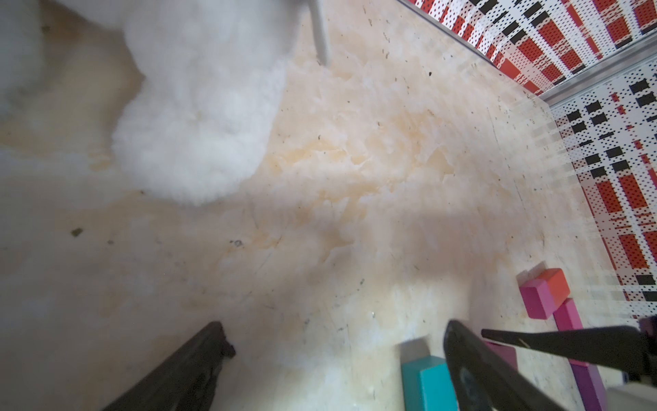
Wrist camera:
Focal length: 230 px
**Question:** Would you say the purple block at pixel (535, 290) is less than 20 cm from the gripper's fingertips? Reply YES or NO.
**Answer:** NO

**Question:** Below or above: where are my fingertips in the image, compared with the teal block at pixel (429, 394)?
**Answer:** The fingertips appear above the teal block at pixel (429, 394) in the image.

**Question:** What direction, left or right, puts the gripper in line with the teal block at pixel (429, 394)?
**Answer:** From what I can see, right.

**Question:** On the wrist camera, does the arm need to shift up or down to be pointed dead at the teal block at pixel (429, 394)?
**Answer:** Go down.

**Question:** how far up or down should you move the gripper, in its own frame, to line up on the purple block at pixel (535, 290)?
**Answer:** Move 9.1 cm down.

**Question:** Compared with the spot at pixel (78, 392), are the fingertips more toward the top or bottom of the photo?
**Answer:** The fingertips are nearer the top of the photo than the spot at pixel (78, 392).

